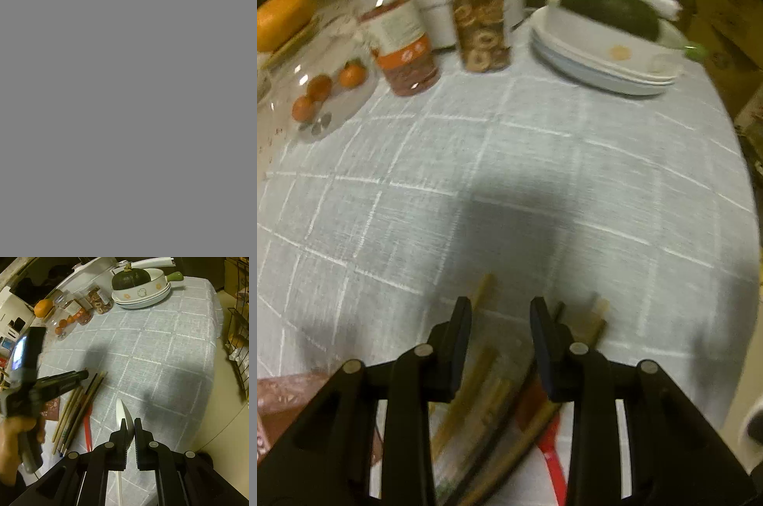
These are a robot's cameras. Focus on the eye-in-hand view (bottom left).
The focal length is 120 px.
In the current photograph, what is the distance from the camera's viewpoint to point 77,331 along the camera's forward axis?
0.381 metres

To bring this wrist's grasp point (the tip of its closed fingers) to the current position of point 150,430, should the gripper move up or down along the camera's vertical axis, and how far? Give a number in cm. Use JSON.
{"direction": "down", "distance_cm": 3.0}

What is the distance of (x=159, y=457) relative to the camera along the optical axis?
0.060 m

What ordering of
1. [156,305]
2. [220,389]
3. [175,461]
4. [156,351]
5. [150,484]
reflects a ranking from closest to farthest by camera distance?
[175,461] < [150,484] < [156,351] < [156,305] < [220,389]

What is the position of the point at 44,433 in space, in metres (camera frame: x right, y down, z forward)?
(-0.131, 0.079, 0.144)

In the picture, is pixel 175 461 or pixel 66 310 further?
pixel 66 310

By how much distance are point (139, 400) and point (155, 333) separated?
14.2 centimetres

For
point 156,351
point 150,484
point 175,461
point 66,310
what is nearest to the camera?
point 175,461

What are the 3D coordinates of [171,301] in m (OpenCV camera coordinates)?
(0.118, -0.212, 0.239)

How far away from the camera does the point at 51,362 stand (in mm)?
404

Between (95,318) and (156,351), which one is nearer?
(156,351)

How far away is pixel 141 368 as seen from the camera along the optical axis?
0.712 ft

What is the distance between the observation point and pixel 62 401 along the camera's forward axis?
0.967ft

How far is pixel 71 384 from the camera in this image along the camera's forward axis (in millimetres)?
152

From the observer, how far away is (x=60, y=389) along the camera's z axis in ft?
0.449

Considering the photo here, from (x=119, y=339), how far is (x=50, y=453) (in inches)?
15.29

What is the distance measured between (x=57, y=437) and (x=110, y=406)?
7.76 inches

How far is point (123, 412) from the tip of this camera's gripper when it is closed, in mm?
18

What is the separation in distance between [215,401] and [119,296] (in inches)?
18.31

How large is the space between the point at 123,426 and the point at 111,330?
261 millimetres

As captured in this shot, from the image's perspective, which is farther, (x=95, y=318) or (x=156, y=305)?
(x=95, y=318)

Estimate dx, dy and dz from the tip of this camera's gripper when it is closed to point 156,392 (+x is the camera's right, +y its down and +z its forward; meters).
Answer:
(0.044, -0.029, 0.064)

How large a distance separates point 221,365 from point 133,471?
483mm

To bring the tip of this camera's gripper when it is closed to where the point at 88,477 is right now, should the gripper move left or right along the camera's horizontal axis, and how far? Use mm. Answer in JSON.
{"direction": "left", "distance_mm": 29}

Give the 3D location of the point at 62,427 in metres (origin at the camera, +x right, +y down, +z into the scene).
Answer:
(-0.166, 0.116, 0.263)

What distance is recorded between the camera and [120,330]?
27.6cm

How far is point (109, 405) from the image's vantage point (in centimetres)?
22.2
